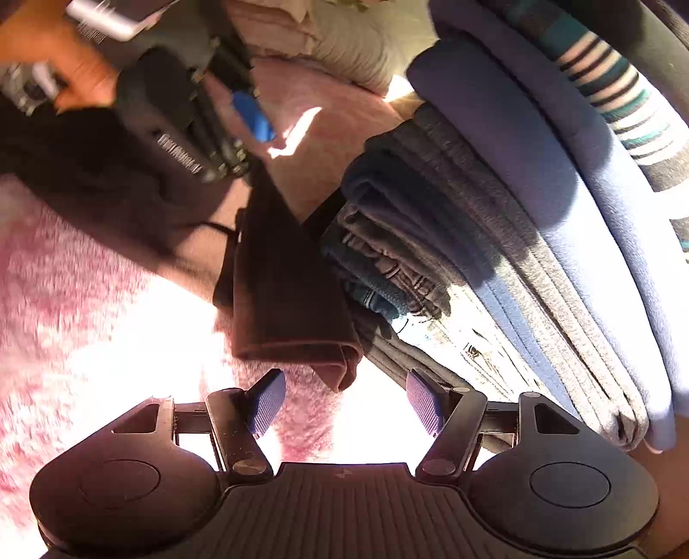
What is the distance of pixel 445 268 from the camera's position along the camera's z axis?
0.184 metres

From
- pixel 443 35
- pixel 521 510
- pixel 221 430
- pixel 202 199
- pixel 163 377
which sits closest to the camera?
pixel 521 510

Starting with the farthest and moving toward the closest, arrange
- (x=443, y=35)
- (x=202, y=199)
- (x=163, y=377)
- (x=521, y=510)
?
1. (x=202, y=199)
2. (x=163, y=377)
3. (x=443, y=35)
4. (x=521, y=510)

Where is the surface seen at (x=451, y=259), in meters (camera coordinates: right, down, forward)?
(0.062, -0.023, 0.174)

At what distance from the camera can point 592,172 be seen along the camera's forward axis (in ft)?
0.379

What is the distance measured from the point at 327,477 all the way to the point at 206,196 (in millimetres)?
247

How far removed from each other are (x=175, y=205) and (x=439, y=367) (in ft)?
0.798

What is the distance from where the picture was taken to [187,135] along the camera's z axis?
0.137m

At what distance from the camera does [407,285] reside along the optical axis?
21.3 cm

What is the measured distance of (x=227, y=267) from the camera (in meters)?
0.223

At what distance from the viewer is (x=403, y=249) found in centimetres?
19.5

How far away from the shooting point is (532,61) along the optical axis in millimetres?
99

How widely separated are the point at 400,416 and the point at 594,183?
0.207 metres

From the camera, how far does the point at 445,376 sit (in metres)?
0.239

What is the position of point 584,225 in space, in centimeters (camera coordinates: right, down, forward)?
(13.1, -3.9, 13.3)

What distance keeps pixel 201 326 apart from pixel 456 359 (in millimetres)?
183

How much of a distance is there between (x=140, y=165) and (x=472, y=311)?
28.1 centimetres

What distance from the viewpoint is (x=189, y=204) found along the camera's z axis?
0.229 meters

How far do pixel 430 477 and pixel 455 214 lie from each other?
14.4 centimetres

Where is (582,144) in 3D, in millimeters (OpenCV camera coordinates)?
(118, -76, 110)

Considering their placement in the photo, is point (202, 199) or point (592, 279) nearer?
point (592, 279)

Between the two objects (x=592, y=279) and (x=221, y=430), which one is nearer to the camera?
(x=221, y=430)

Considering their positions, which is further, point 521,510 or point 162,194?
point 162,194
